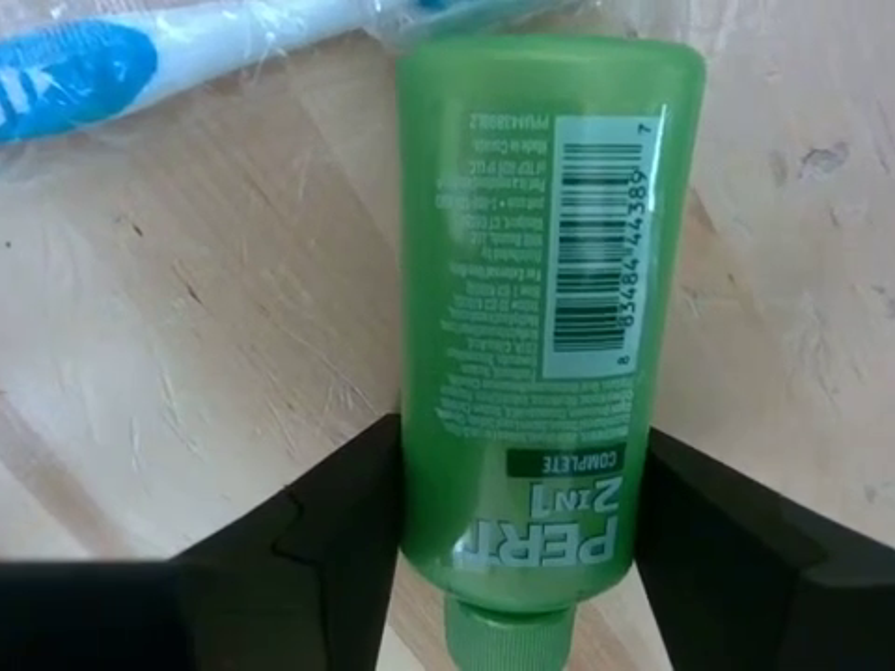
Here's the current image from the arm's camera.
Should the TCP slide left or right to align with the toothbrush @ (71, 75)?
left

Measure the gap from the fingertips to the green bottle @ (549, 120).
about 0.059 m

